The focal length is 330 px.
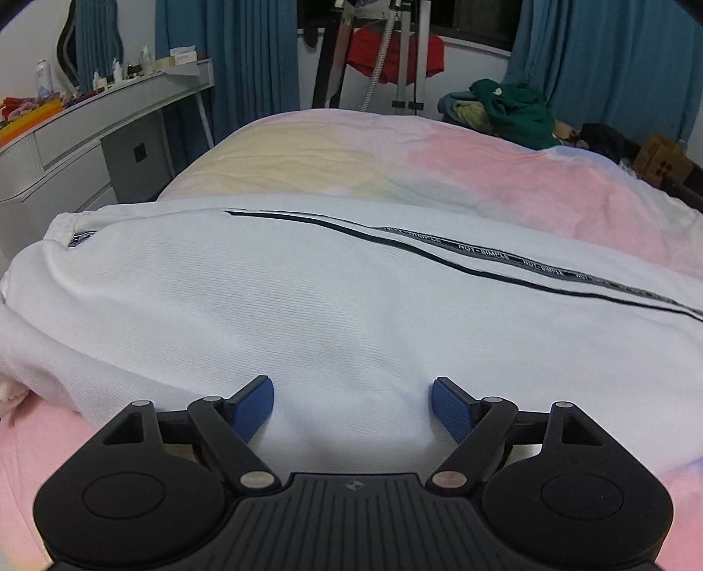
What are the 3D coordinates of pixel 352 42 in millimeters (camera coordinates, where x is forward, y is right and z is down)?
(1064, -19, -1113)

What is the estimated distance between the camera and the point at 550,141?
3.597ft

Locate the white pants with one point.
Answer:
(308,308)

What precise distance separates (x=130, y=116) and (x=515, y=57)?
1.835m

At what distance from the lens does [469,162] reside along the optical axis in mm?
398

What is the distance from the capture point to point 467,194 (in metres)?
0.353

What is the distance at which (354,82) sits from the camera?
54.95 inches

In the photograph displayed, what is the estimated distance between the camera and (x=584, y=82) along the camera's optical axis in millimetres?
1181

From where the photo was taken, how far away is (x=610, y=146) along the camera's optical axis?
3.397 feet

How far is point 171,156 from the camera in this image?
1.752 m

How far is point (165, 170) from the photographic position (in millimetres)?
1745

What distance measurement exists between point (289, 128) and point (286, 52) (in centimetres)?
149.5

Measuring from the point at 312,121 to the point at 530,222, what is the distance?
1.168 ft

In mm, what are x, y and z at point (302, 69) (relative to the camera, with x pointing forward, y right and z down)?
(1499, -311, -1337)

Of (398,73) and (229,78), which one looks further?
(229,78)

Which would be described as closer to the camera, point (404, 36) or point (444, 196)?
point (444, 196)

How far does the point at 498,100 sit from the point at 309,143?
3.902 ft
